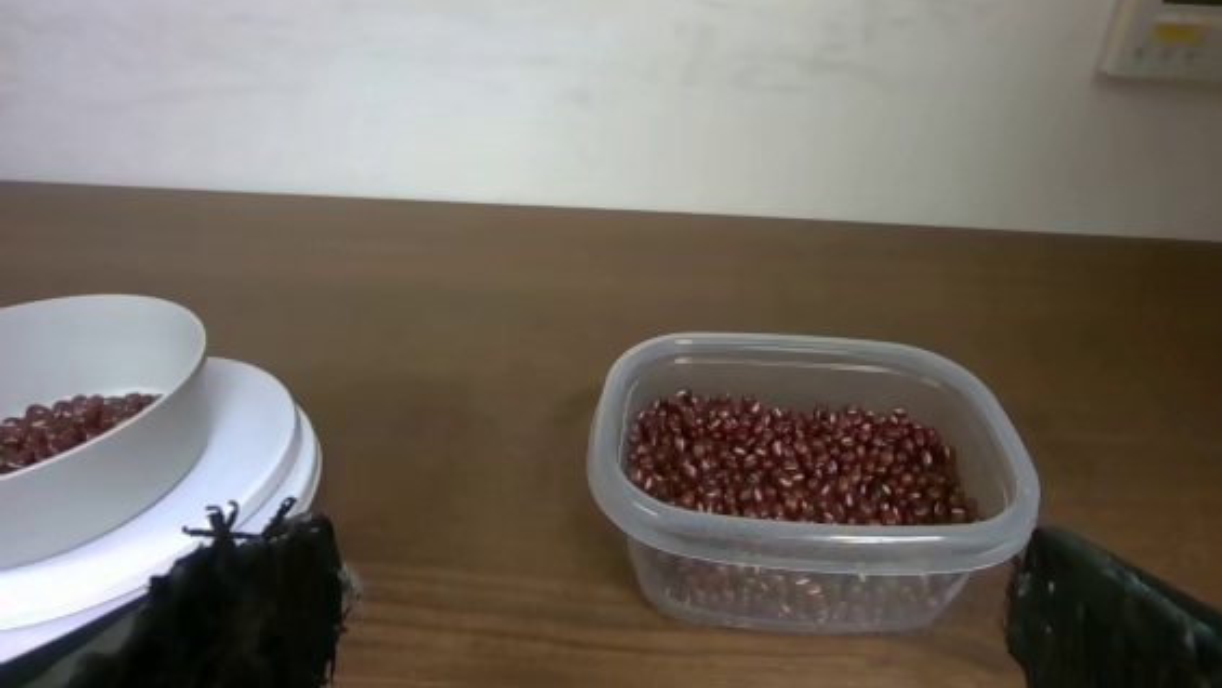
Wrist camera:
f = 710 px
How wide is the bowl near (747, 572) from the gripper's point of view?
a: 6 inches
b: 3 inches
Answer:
a
